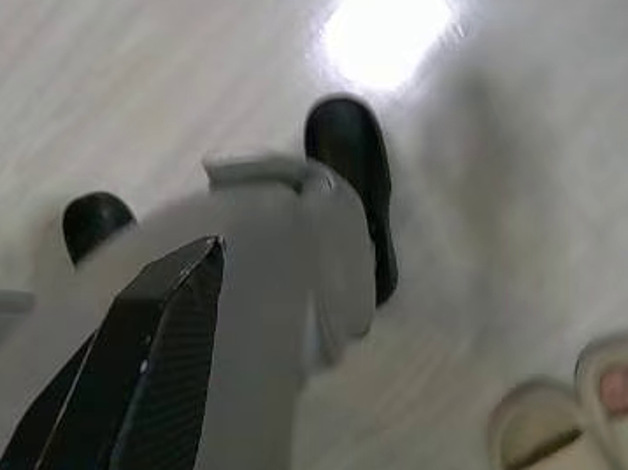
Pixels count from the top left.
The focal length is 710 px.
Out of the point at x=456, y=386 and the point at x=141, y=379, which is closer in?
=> the point at x=141, y=379
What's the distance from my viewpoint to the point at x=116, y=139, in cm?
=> around 67.1 cm
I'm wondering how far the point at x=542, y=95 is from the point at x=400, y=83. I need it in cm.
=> around 12.8 cm
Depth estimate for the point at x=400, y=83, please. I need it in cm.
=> around 62.9 cm
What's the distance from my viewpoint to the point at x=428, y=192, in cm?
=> around 64.4 cm
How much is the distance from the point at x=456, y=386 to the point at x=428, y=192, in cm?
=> around 18.6 cm
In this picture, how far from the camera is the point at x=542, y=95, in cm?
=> around 61.2 cm
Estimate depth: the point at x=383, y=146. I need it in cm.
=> around 63.6 cm
